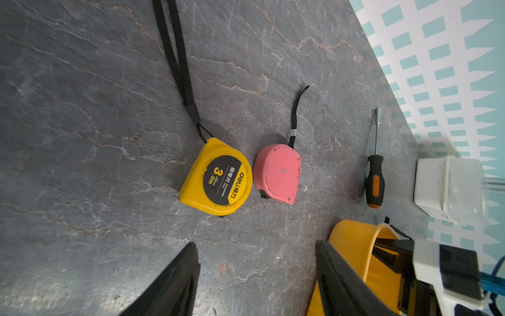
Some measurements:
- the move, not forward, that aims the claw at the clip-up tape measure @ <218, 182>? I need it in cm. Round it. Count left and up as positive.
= 3, 0
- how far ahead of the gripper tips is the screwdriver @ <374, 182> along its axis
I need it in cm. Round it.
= 21
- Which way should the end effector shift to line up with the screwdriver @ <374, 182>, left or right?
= right
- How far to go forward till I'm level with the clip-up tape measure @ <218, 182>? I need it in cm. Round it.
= 6
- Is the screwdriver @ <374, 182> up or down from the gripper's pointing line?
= down
